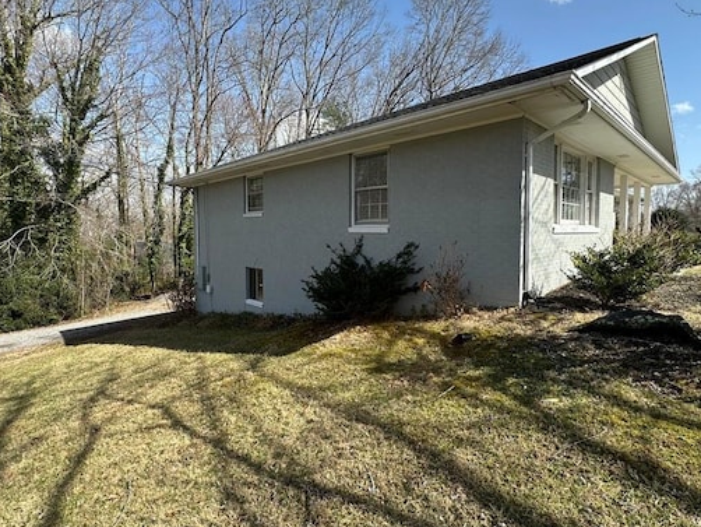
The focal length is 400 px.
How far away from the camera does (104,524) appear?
2.36m

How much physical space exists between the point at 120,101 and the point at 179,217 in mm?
5761

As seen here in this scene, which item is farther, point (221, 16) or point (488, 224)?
point (221, 16)

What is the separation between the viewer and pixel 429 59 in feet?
70.2

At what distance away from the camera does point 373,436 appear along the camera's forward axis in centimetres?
298

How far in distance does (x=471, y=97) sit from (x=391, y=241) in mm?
2619

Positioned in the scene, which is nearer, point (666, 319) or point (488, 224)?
point (666, 319)

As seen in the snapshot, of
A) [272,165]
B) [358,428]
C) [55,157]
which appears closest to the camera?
[358,428]

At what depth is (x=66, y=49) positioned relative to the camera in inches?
529

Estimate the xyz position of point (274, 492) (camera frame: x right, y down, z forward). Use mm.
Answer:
(-474, 1399, 2490)

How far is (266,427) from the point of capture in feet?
10.7

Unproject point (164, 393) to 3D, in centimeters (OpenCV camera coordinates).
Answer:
(-198, 137, 419)

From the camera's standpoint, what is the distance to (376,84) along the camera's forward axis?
22.4m

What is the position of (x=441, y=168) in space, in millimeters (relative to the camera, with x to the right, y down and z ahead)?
(1391, -1473, 6106)

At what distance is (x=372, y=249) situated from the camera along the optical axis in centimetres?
711

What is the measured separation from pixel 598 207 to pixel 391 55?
1653 centimetres

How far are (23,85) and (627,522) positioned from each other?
1766 cm

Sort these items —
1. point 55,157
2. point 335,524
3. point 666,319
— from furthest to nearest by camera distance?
point 55,157 → point 666,319 → point 335,524

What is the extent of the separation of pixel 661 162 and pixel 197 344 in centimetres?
1079

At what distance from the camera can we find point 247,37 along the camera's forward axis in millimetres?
19710

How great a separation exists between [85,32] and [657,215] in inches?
981

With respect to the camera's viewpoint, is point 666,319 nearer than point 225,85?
Yes

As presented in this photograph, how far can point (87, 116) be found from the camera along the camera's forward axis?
14.1 meters
